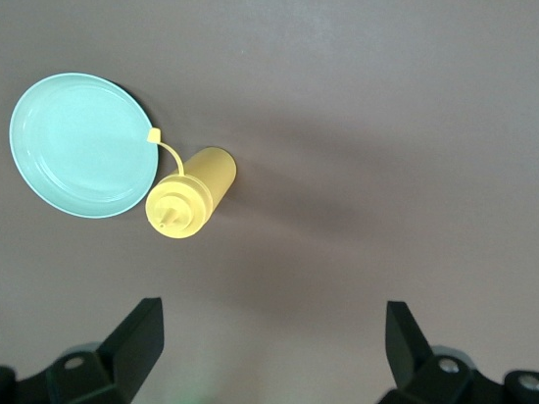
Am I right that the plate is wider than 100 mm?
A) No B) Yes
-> B
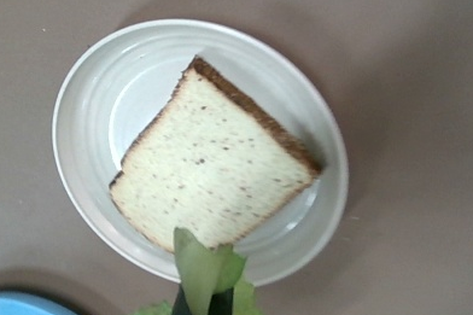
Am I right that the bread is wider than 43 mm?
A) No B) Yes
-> B
